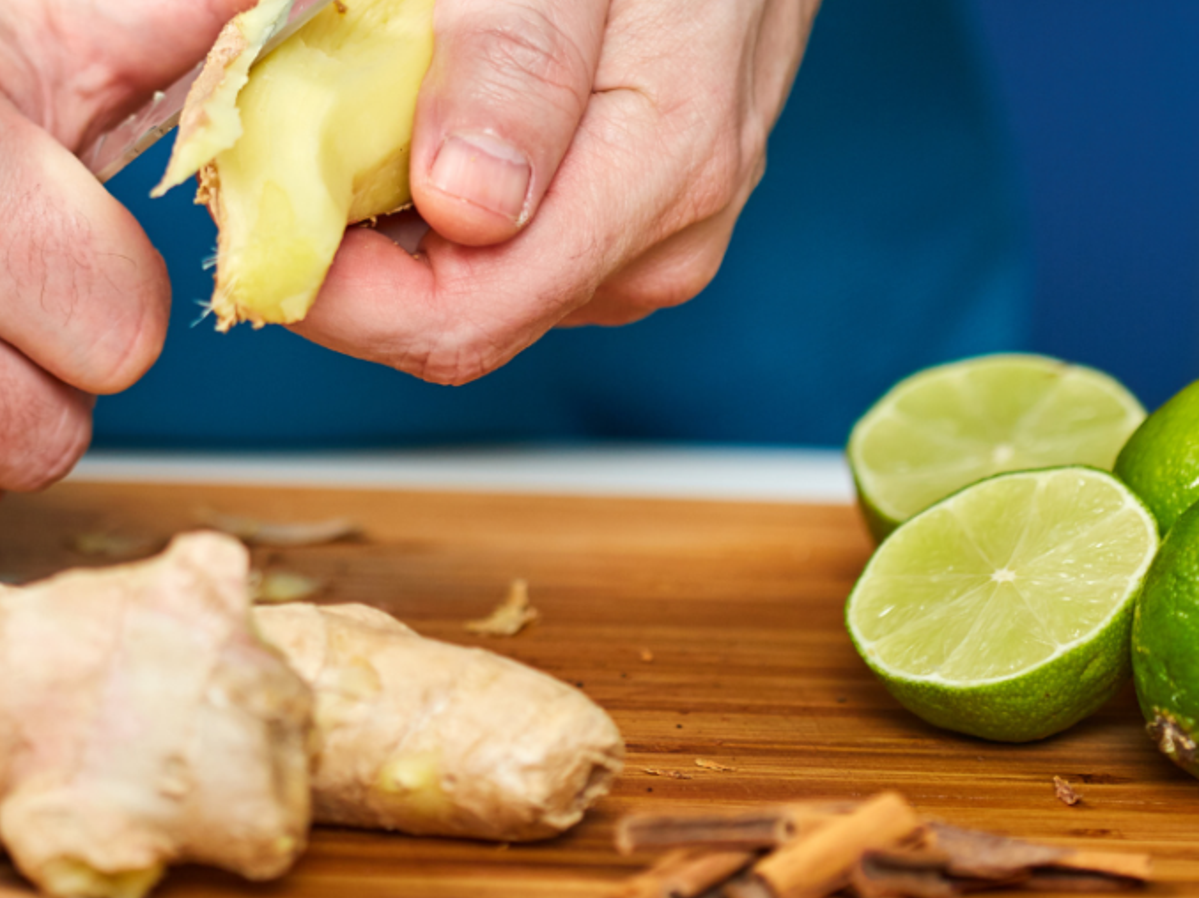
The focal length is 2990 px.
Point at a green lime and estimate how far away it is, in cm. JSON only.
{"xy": [1008, 601], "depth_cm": 50.9}
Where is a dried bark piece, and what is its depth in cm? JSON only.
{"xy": [723, 826], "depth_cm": 45.9}
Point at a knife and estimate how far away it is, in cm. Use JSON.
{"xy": [301, 4], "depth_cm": 48.6}
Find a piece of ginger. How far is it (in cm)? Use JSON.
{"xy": [62, 723], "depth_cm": 44.4}
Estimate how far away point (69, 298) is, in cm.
52.9
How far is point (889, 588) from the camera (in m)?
0.523
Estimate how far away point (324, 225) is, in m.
0.487
